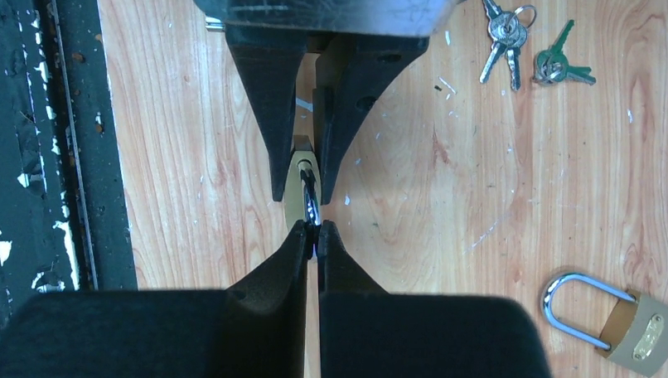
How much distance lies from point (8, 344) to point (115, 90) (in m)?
0.21

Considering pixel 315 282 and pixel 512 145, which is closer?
pixel 315 282

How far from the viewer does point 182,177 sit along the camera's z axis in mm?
218

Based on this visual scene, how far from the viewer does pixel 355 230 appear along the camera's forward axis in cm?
23.9

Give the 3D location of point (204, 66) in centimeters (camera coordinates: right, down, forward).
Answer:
(-7.8, -7.4, 21.2)

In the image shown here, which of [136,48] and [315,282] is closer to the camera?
[315,282]

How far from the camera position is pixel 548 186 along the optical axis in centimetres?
25.7

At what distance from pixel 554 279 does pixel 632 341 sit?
7.5 cm

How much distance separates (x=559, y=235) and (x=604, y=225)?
0.125 ft

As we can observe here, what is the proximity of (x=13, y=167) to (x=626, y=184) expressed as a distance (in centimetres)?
41.0

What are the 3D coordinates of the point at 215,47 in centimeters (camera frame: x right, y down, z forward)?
(-7.1, -8.5, 21.1)

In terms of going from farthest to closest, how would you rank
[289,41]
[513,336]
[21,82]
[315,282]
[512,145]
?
[512,145], [21,82], [289,41], [315,282], [513,336]

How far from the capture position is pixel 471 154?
245mm

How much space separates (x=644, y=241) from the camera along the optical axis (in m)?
0.28

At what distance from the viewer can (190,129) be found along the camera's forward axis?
8.48 inches

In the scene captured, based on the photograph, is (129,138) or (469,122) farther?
(469,122)

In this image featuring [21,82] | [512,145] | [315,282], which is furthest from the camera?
[512,145]

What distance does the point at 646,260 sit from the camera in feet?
0.91

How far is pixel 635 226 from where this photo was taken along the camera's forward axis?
10.73 inches

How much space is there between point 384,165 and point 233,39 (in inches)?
5.82

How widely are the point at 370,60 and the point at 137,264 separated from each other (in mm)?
191

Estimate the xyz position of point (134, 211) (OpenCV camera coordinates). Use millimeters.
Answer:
(-122, 14, 216)

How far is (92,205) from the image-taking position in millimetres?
230
